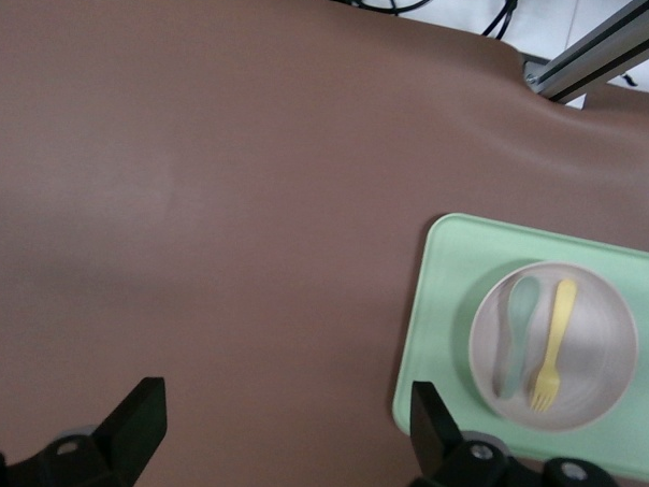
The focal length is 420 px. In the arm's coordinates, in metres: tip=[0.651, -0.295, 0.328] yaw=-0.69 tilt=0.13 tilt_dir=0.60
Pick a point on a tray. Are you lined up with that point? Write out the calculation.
Tray: at (470, 252)
Where the gripper would land: (297, 310)
Error right in the image ≈ 0.205 m
Error up in the image ≈ 0.066 m
Image right, in the arm's axes = (cos(yaw), sin(yaw)) = (cos(-0.69), sin(-0.69)) = (0.771, -0.637)
Image up, in the arm's axes = (-sin(yaw), cos(yaw)) = (0.637, 0.771)
Move = error right * image right + error up * image up = 0.205 * (0.771, -0.637) + 0.066 * (0.637, 0.771) = (0.200, -0.080) m
New position = tip + move = (0.651, -0.295) + (0.200, -0.080) = (0.851, -0.375) m
Distance to move = sqrt(0.200^2 + (-0.080)^2) = 0.215 m
Lined up (within 0.02 m)? 0.215 >= 0.02, so no
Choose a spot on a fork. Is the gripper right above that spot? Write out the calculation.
Fork: at (546, 387)
Where the gripper would land: (297, 310)
Error right in the image ≈ 0.280 m
Error up in the image ≈ -0.089 m
Image right, in the arm's axes = (cos(yaw), sin(yaw)) = (cos(-0.69), sin(-0.69)) = (0.771, -0.637)
Image up, in the arm's axes = (-sin(yaw), cos(yaw)) = (0.637, 0.771)
Move = error right * image right + error up * image up = 0.280 * (0.771, -0.637) + (-0.089) * (0.637, 0.771) = (0.159, -0.247) m
New position = tip + move = (0.651, -0.295) + (0.159, -0.247) = (0.810, -0.542) m
Distance to move = sqrt(0.159^2 + (-0.247)^2) = 0.294 m
Lined up (within 0.02 m)? 0.294 >= 0.02, so no
